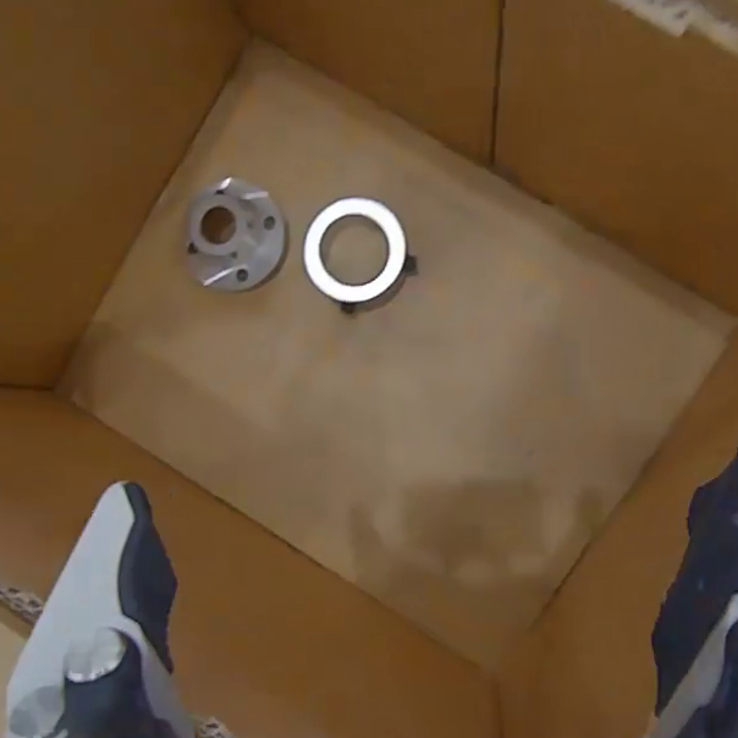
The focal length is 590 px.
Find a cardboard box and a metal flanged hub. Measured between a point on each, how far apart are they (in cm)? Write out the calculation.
Cardboard box: pixel (683, 215), depth ≈ 22.8 cm
Metal flanged hub: pixel (232, 224), depth ≈ 29.6 cm
Difference in the image plane ≈ 20.4 cm
Depth difference = 29.6 - 22.8 = 6.8 cm
Total distance = √(difference in the image plane² + depth difference²) = √(20.4² + 6.8²) = 21.5 cm
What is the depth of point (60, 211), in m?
0.26
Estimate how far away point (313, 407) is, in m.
0.30
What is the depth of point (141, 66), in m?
0.25
